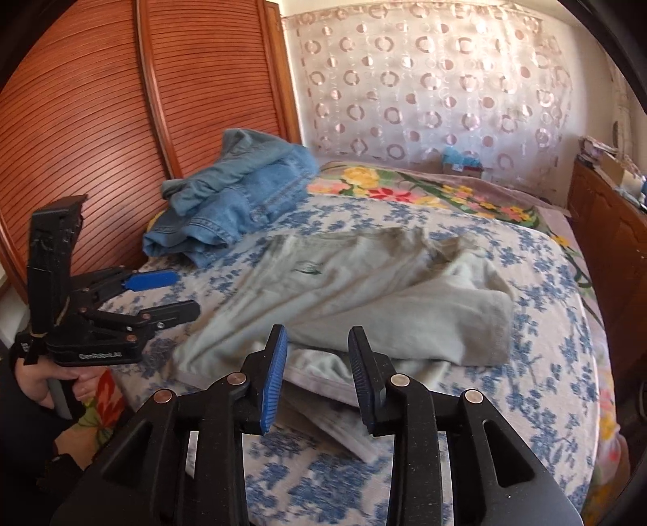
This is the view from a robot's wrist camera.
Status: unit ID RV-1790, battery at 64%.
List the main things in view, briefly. Bed, garment, folded denim, curtain, wooden panel, wooden cabinet, grippers, hand
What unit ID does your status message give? The unit ID is RV-1790.
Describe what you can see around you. I'm looking over a bed with patterned bedding, where a pale greyish garment is spread out and some folded denim is piled behind it. A curved, slatted reddish-brown wooden panel is on the left, and a sheer curtain with circle patterns hangs at the back. My black gripper fingers are in front, and a person's hand is holding another black gripper device at the left.
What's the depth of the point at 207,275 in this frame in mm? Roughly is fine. 339 millimetres
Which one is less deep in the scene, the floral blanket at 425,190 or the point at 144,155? the point at 144,155
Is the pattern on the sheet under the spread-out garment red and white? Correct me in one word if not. Blue
